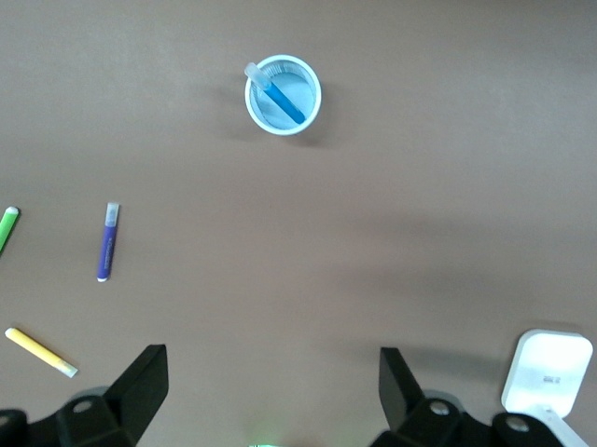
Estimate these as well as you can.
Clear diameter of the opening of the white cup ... 8.2 cm
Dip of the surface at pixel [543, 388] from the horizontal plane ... 1°
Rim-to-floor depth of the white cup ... 9.1 cm
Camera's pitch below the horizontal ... 76°
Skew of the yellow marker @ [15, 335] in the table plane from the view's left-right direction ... 40°
